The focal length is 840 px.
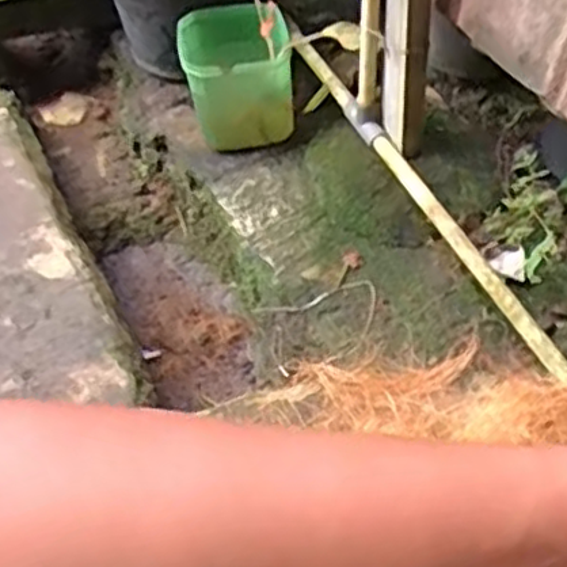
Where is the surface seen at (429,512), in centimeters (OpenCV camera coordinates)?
(4.9, 7.7, 28.1)

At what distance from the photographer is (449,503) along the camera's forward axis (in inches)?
11.10

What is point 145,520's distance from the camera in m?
0.267

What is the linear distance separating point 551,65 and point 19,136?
80.6 centimetres

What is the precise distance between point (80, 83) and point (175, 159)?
0.349m

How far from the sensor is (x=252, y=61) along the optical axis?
1.106 m

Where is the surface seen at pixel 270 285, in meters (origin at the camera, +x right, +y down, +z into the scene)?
(-0.015, 0.002, 1.054)

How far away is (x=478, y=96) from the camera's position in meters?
1.197

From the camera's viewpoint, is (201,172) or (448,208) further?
(201,172)

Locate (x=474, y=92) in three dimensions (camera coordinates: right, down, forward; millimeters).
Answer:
(275, -275, 1203)

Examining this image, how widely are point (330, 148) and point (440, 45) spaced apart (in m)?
0.225

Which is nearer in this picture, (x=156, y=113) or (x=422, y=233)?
(x=422, y=233)

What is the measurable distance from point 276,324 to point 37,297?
291 millimetres

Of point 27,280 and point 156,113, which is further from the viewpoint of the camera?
point 156,113

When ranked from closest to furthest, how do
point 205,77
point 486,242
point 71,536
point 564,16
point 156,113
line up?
point 71,536 → point 564,16 → point 486,242 → point 205,77 → point 156,113

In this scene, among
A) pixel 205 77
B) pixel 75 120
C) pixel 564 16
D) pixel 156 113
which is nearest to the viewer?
pixel 564 16

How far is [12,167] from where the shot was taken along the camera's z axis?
123.8 centimetres

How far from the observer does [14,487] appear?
27.2 centimetres

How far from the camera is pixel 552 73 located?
2.720ft

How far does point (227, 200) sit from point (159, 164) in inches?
7.63

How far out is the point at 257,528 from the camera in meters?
0.271

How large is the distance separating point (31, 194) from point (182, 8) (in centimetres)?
33.4

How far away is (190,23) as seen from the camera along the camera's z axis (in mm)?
1169
